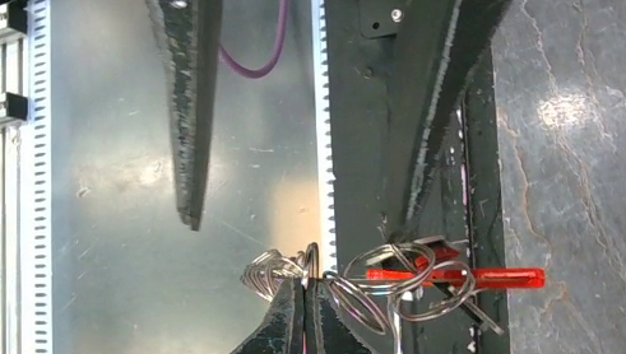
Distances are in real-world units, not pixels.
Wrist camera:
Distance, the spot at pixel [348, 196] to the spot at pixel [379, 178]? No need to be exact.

3cm.

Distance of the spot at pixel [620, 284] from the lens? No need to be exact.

39cm.

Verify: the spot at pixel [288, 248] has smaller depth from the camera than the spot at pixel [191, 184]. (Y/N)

N.

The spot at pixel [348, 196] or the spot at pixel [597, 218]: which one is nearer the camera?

The spot at pixel [597, 218].

